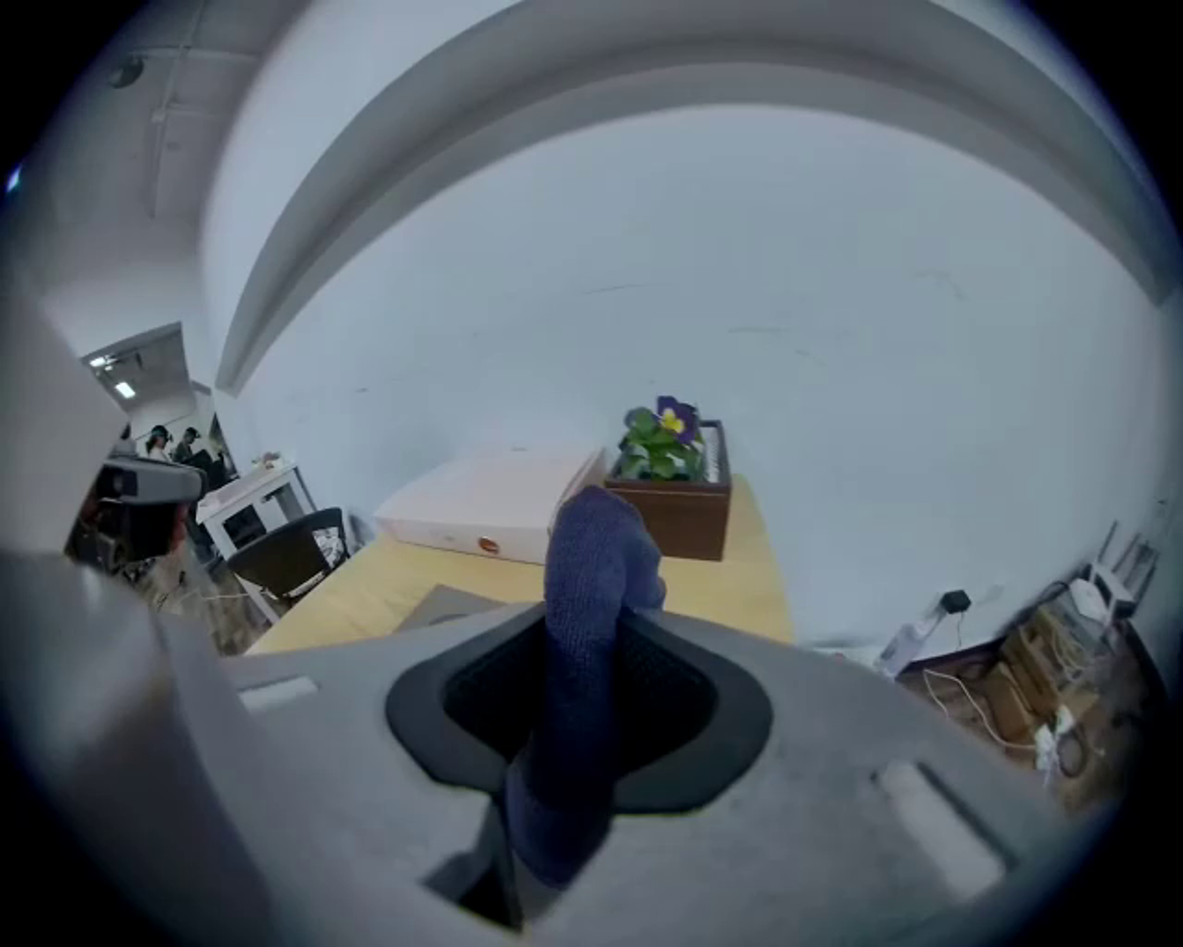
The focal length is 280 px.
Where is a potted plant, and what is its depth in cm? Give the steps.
Location: (671, 468)
Opposite edges: (613, 468), (730, 484)
Span in the image = sqrt((730 - 613)^2 + (484 - 468)^2) = 118 px
True span: about 12.4 cm
Distance from the camera = focal length * true span / span in the image = 280 * 12.4 / 118 = 29.4 cm
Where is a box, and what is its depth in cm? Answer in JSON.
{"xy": [487, 504], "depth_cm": 34.5}
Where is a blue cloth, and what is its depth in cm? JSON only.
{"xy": [601, 557], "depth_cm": 9.3}
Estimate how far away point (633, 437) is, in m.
0.300
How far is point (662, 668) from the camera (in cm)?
7.0
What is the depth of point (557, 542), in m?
0.097
